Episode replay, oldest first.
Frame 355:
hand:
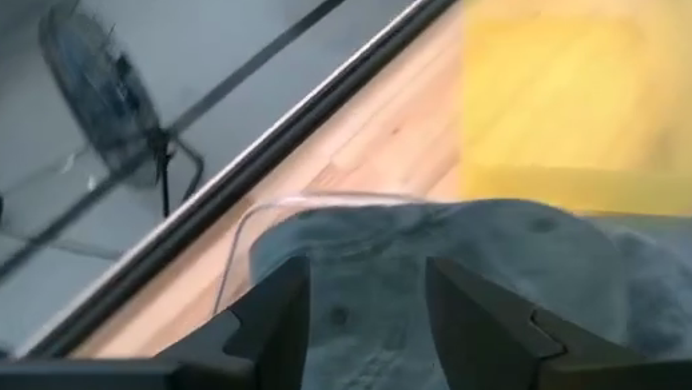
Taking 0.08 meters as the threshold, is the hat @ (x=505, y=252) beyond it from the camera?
yep
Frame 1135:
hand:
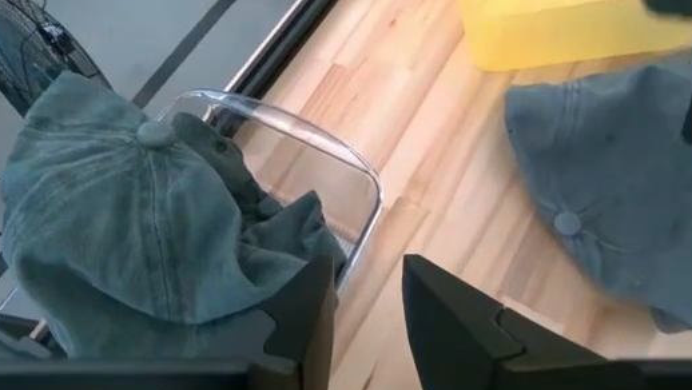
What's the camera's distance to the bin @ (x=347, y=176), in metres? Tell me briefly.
Approximately 0.349 meters.
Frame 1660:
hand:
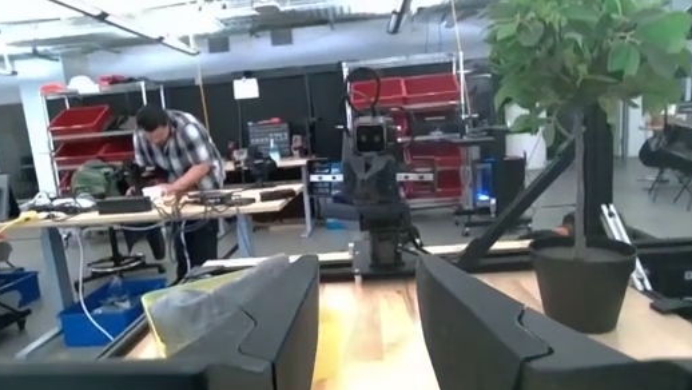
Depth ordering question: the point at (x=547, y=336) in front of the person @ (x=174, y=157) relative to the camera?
yep
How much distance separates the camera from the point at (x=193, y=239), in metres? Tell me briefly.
I'd estimate 2.360 meters.
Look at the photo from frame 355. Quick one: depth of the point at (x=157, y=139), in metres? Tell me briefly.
Looks like 1.247 meters.
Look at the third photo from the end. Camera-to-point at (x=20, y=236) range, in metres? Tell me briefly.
Its depth is about 1.411 meters.
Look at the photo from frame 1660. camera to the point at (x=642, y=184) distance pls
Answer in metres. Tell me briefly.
Around 4.331 meters.
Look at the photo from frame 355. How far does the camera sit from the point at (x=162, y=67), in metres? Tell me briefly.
Its depth is about 1.857 meters.
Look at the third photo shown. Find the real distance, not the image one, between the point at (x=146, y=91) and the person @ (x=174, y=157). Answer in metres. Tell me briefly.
Somewhere around 2.918 meters.
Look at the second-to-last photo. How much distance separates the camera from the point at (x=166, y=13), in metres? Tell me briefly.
Its depth is about 1.775 meters.
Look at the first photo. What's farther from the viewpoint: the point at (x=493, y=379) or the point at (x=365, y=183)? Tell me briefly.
The farther one is the point at (x=365, y=183).
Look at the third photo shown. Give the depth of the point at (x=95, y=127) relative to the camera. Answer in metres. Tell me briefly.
Somewhere near 4.843 meters.
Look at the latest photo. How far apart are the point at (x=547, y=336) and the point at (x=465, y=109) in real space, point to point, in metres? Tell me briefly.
roughly 4.748 meters
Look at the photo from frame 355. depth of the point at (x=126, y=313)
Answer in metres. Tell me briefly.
Somewhere near 0.362 meters.
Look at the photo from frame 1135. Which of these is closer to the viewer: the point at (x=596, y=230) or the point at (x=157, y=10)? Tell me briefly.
The point at (x=596, y=230) is in front.
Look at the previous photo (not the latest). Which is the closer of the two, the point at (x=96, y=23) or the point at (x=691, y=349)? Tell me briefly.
Should be the point at (x=691, y=349).
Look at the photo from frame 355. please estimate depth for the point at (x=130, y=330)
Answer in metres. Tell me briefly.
About 0.353 meters.
